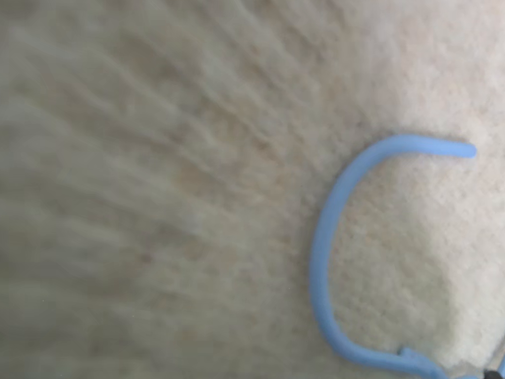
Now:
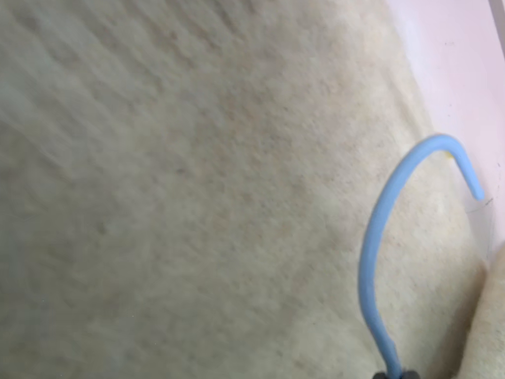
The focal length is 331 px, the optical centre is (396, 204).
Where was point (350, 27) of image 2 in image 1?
out of view
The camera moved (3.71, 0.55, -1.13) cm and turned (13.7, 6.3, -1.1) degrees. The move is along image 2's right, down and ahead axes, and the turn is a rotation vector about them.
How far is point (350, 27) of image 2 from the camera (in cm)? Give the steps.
Match in image 1: out of view, so can't triangulate
Depth by eye ≈ 10.9 cm
